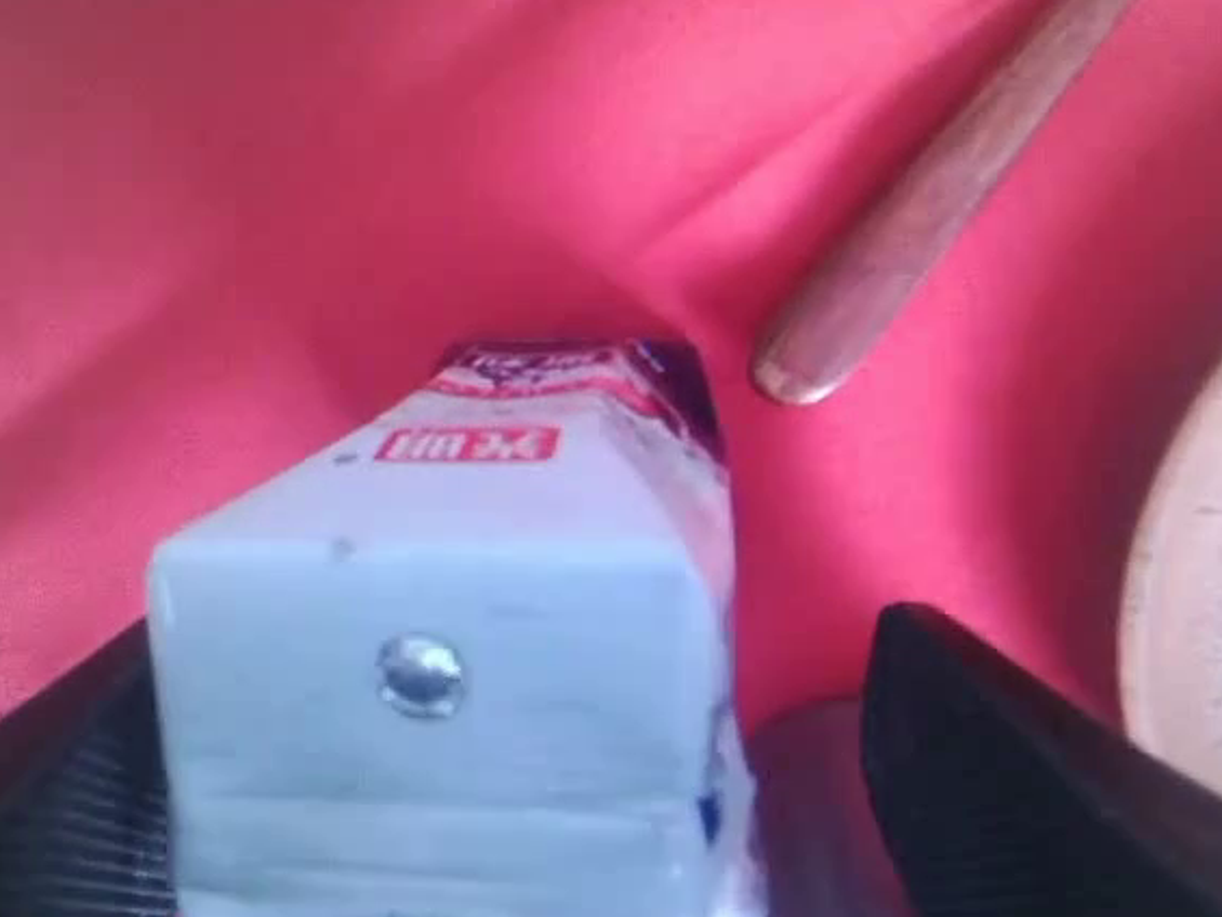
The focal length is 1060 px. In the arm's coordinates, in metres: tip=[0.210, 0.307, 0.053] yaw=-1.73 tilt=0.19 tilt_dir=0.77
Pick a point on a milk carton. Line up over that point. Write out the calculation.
Milk carton: pixel (485, 643)
Spot straight below the gripper: (556, 680)
Gap right in the picture ≈ -0.002 m
Gap up in the picture ≈ 0.023 m
Picture right, in the arm's axes = (cos(yaw), sin(yaw)) = (cos(-1.73), sin(-1.73)) = (-0.159, -0.987)
Picture up, in the arm's axes = (-sin(yaw), cos(yaw)) = (0.987, -0.159)
Move = gap right × picture right + gap up × picture up = -0.002 × (-0.159, -0.987) + 0.023 × (0.987, -0.159) = (0.023, -0.002) m
Target = tip + move = (0.210, 0.307) + (0.023, -0.002) = (0.233, 0.305) m
Distance to move = √(0.023² + (-0.002)²) = 0.023 m
Lined up before moving (within 0.02 m)? 0.023 ≥ 0.02, so no
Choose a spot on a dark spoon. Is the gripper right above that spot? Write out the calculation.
Dark spoon: pixel (959, 189)
Spot straight below the gripper: (556, 680)
Gap right in the picture ≈ 0.052 m
Gap up in the picture ≈ 0.052 m
Picture right, in the arm's axes = (cos(yaw), sin(yaw)) = (cos(-1.73), sin(-1.73)) = (-0.159, -0.987)
Picture up, in the arm's axes = (-sin(yaw), cos(yaw)) = (0.987, -0.159)
Move = gap right × picture right + gap up × picture up = 0.052 × (-0.159, -0.987) + 0.052 × (0.987, -0.159) = (0.043, -0.060) m
Target = tip + move = (0.210, 0.307) + (0.043, -0.060) = (0.253, 0.247) m
Distance to move = √(0.043² + (-0.060)²) = 0.074 m
Lined up (within 0.02 m)? 0.074 ≥ 0.02, so no
